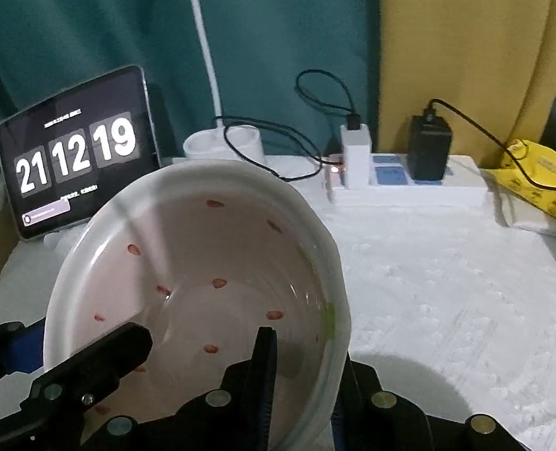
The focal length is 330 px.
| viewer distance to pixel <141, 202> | 124 millimetres. |
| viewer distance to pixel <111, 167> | 368 millimetres. |
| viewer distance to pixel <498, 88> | 273 millimetres. |
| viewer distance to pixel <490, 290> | 256 millimetres. |
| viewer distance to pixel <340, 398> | 75 millimetres. |
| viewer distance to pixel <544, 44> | 211 millimetres. |
